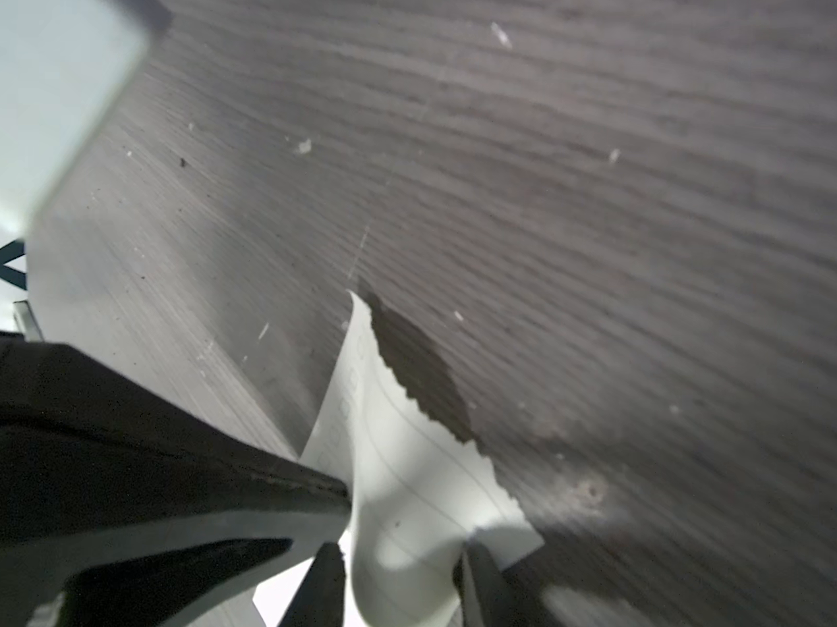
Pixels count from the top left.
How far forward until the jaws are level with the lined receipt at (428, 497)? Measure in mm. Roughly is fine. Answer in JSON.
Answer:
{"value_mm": 11}
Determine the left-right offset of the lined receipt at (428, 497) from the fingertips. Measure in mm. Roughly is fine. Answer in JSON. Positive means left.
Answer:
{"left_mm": -2}
